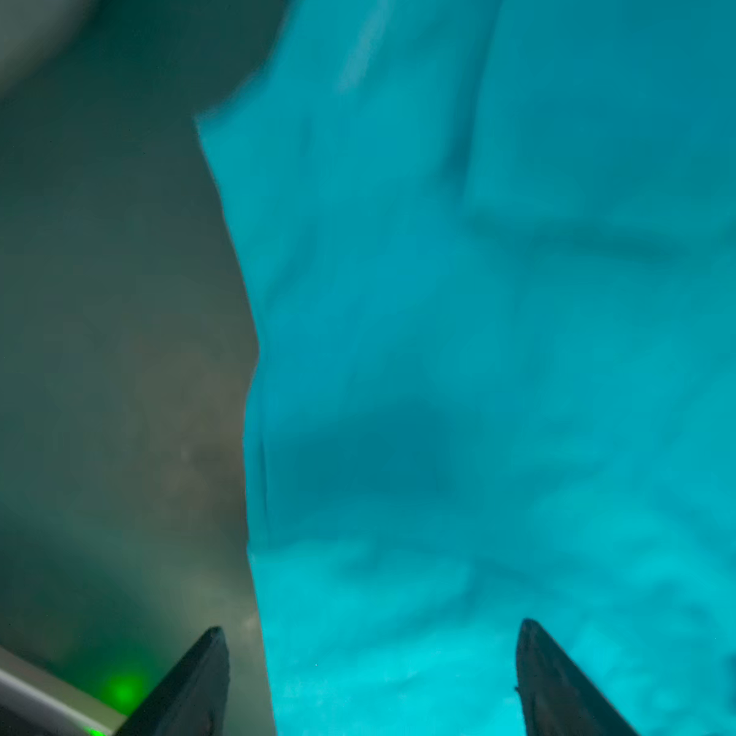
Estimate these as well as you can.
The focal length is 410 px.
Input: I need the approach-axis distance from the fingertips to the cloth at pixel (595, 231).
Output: 2.0 inches
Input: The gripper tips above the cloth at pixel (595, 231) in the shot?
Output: nope
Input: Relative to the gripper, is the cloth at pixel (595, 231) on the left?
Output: nope
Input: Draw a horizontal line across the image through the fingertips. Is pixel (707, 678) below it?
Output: yep
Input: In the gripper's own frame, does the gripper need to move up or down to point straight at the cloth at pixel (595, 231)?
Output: up
